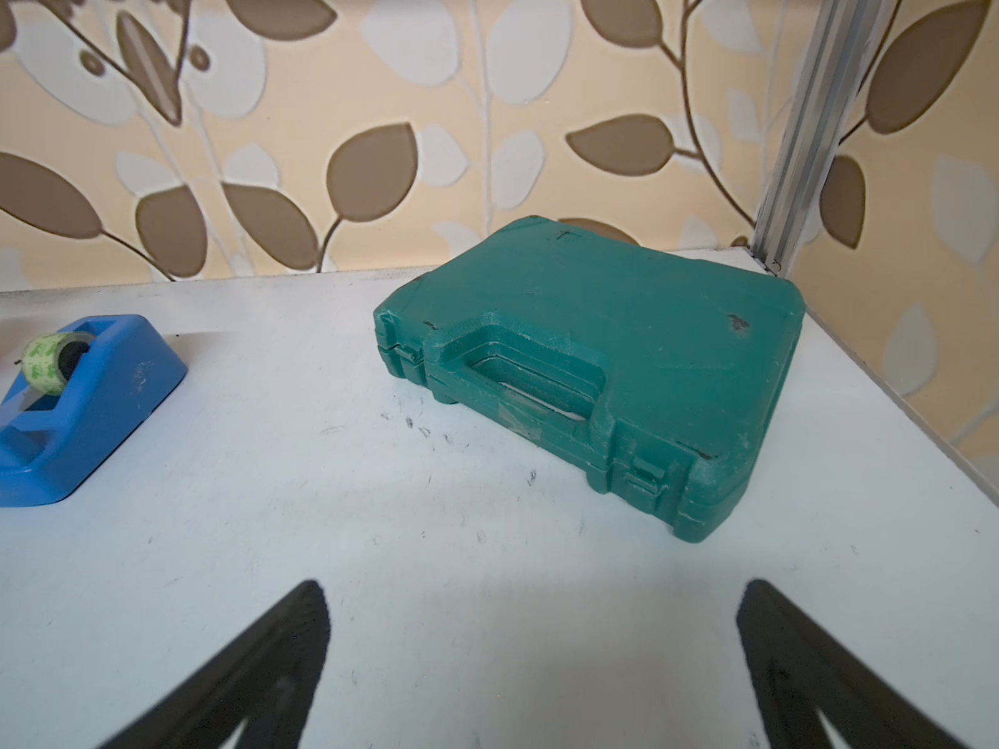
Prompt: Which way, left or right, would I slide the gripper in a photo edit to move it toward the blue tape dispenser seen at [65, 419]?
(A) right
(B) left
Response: (B) left

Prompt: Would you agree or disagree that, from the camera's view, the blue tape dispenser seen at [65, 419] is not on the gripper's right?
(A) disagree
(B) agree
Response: (B) agree

